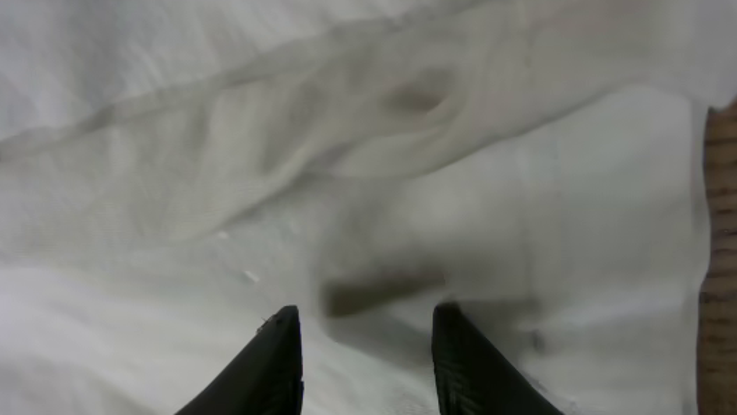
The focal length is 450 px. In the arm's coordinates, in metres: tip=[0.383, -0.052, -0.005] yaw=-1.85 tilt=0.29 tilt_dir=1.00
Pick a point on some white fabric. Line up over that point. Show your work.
White fabric: pixel (101, 302)
Where the gripper would land: (384, 311)
Error right in the picture ≈ -0.079 m
Error up in the picture ≈ -0.013 m
Picture right, in the arm's axes = (cos(yaw), sin(yaw)) = (cos(-1.85), sin(-1.85)) = (-0.276, -0.961)
Picture up, in the arm's axes = (-sin(yaw), cos(yaw)) = (0.961, -0.276)
Move = error right × picture right + error up × picture up = -0.079 × (-0.276, -0.961) + (-0.013) × (0.961, -0.276) = (0.009, 0.080) m
Target = tip + move = (0.383, -0.052) + (0.009, 0.080) = (0.392, 0.028) m
Length of the move = √(0.009² + 0.080²) = 0.081 m
Lined up before moving (within 0.02 m)? 0.081 ≥ 0.02, so no
